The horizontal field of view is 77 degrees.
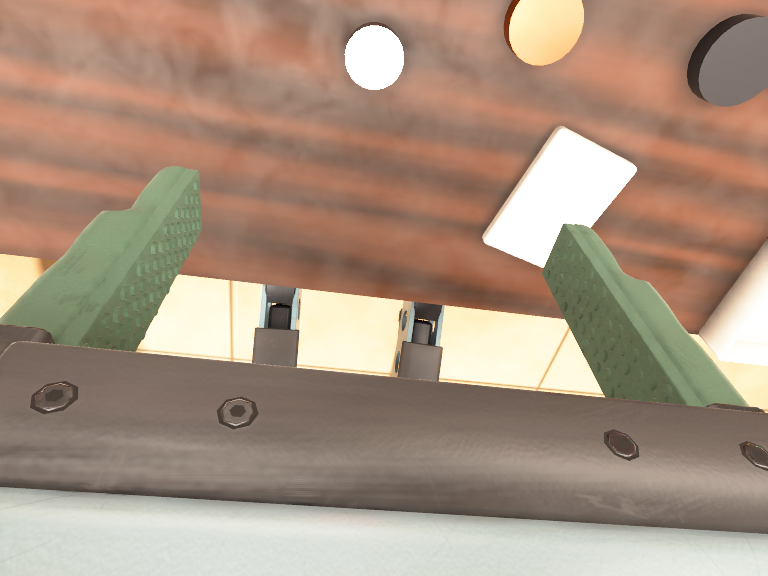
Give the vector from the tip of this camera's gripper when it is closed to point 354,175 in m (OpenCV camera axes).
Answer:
(-0.022, -0.062, 0.202)

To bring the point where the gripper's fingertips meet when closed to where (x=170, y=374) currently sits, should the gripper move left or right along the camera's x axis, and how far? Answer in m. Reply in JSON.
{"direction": "left", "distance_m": 0.027}

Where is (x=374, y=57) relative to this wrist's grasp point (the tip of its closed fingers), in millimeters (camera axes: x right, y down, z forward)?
(-6, -120, 142)

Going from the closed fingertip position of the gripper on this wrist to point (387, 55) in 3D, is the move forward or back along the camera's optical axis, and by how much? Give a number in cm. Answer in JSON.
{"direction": "forward", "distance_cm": 14.2}

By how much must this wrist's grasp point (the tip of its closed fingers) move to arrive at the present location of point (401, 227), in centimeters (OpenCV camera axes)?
(1.4, -2.8, 22.8)

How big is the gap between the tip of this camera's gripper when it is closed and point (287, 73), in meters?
0.207

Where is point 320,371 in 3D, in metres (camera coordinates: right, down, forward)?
(-0.009, 0.011, 0.067)

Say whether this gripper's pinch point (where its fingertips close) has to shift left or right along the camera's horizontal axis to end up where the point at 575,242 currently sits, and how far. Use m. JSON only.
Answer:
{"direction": "right", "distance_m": 0.057}

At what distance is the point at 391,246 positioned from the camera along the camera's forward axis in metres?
0.390

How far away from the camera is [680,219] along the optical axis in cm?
38.4

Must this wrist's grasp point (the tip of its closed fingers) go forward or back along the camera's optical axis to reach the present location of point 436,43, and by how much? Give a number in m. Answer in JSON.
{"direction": "forward", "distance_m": 0.152}

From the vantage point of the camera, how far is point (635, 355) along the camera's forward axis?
0.360 feet

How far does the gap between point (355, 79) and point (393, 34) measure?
0.034m

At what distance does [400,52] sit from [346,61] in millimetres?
33

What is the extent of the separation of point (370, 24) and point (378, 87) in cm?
3.5

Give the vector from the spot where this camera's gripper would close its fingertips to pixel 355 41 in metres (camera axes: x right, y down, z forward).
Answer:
(-0.017, -0.127, 0.137)

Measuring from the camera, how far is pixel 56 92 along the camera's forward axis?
12.31 inches

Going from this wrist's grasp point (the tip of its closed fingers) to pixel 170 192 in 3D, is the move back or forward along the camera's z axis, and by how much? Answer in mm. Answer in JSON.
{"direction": "back", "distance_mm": 26}

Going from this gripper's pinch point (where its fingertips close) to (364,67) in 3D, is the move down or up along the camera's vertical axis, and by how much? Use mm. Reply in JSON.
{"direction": "up", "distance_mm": 116}

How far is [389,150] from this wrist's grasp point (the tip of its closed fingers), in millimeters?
207
